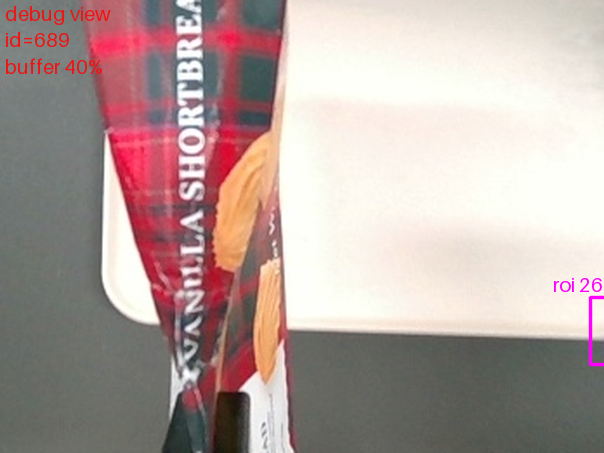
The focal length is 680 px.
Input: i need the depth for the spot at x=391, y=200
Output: ~46.5cm
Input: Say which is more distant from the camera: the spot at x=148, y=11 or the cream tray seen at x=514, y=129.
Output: The cream tray seen at x=514, y=129
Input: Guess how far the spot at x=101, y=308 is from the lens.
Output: ~45.6cm
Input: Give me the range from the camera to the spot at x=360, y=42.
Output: ~44.5cm
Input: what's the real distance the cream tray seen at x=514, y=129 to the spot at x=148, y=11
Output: ~39.3cm
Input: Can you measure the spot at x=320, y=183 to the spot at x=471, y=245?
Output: ~11.5cm
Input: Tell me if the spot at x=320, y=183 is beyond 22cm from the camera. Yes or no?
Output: Yes
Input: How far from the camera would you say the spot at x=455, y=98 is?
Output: ~45.8cm
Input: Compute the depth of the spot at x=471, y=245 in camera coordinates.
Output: ~47.7cm
